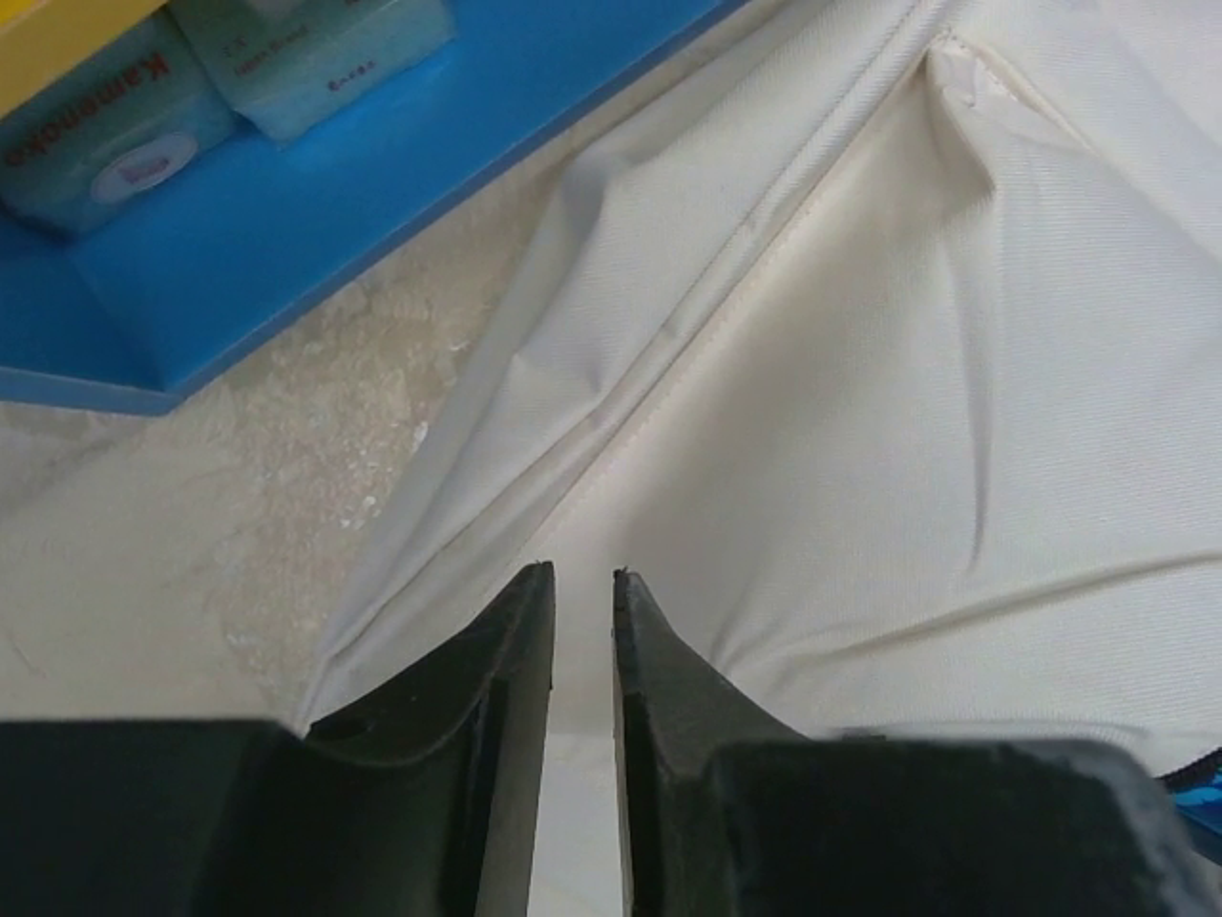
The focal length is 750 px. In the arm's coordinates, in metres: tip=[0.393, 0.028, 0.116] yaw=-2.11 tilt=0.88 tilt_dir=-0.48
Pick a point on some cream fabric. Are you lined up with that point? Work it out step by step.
Cream fabric: at (850, 352)
Spot straight below the gripper: (614, 548)
Offset right in the image ≈ 0.073 m
Offset up in the image ≈ 0.063 m
Image right, in the arm's axes = (cos(yaw), sin(yaw)) = (cos(-2.11), sin(-2.11)) = (-0.513, -0.858)
Image up, in the arm's axes = (-sin(yaw), cos(yaw)) = (0.858, -0.513)
Move = offset right * image right + offset up * image up = 0.073 * (-0.513, -0.858) + 0.063 * (0.858, -0.513) = (0.017, -0.095) m
Goal = tip + move = (0.393, 0.028) + (0.017, -0.095) = (0.410, -0.067) m
Distance to move = sqrt(0.017^2 + (-0.095)^2) = 0.097 m
Lined up (within 0.02 m)? 0.097 >= 0.02, so no
